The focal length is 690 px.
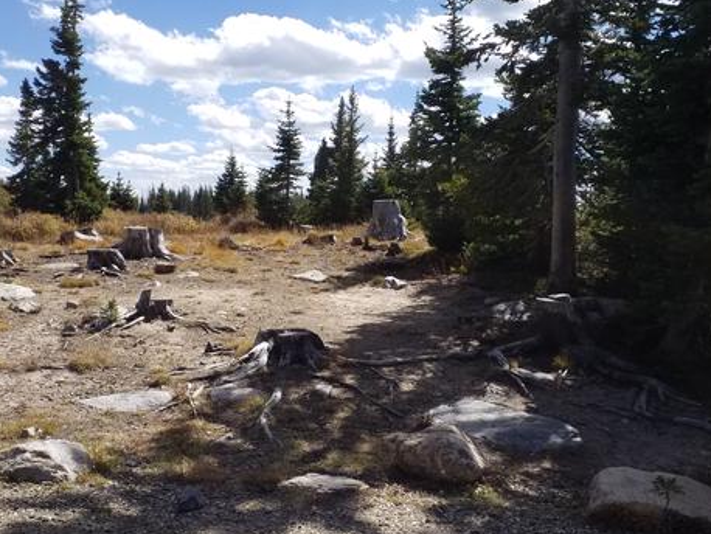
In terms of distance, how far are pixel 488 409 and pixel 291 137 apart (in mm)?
36361

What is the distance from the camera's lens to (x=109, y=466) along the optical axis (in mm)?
7218

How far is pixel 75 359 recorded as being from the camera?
11280 millimetres

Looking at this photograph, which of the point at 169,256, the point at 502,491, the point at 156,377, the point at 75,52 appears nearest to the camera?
the point at 502,491

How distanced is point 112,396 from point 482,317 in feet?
25.7

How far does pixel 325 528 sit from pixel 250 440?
249cm

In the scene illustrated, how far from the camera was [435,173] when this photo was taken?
17.6 m

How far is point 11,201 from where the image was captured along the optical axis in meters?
41.9

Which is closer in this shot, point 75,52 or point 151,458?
point 151,458

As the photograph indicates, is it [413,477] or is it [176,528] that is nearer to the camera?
[176,528]

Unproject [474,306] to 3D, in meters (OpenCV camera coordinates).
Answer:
(2.77, 0.95, 16.49)

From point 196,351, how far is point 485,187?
795 centimetres

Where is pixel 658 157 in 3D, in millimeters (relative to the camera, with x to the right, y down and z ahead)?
(4703, -1687, 11233)

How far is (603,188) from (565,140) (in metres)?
1.32

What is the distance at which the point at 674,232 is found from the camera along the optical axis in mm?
9560

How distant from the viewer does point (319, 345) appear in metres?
11.5

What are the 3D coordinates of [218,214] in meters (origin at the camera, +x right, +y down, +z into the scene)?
(-9.24, -3.47, 46.04)

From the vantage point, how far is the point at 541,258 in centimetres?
1861

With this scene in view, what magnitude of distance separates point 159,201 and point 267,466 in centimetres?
5405

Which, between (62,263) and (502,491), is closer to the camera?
(502,491)

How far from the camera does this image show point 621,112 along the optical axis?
1207 centimetres

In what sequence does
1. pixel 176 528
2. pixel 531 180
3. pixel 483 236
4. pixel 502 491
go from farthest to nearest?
1. pixel 483 236
2. pixel 531 180
3. pixel 502 491
4. pixel 176 528

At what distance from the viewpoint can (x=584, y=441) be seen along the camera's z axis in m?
8.86
